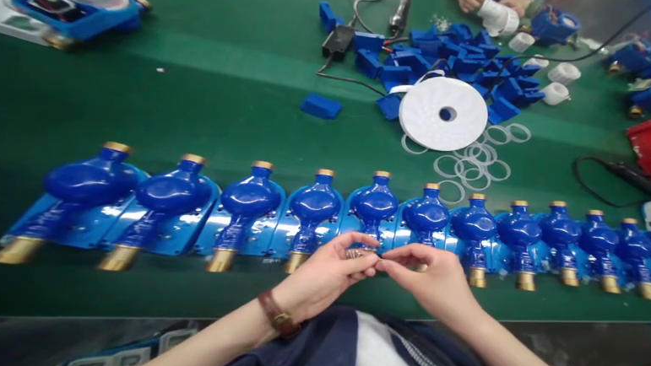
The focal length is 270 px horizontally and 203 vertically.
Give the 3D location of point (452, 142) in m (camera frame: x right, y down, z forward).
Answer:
(0.272, -0.116, 0.530)

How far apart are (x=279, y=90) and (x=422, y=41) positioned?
0.40 m

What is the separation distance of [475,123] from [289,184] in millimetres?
421

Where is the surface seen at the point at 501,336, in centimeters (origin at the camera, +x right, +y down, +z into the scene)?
(16.1, 18.9, 22.9)

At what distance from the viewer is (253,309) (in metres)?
0.27

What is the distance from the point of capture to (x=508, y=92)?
24.15 inches

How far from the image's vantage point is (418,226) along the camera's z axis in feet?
1.39

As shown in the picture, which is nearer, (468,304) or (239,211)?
(468,304)

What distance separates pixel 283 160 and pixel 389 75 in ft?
1.20

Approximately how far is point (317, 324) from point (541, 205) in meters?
0.61

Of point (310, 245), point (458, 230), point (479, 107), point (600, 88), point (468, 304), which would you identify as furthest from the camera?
point (600, 88)

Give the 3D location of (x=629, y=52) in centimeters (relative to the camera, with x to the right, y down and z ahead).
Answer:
(99.7, -57.9, 65.0)

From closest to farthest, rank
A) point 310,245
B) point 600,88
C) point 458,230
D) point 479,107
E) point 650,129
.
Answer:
point 310,245
point 458,230
point 479,107
point 650,129
point 600,88

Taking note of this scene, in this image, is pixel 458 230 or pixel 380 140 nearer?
pixel 458 230

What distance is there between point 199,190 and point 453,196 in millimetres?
448

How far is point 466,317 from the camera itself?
0.768 ft

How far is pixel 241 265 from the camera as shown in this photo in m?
0.53

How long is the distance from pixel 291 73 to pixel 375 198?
1.424 feet

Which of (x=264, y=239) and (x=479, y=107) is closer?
(x=264, y=239)

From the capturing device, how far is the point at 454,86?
508 mm

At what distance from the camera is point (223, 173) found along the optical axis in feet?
1.68

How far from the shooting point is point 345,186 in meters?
0.52

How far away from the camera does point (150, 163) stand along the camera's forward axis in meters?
0.51
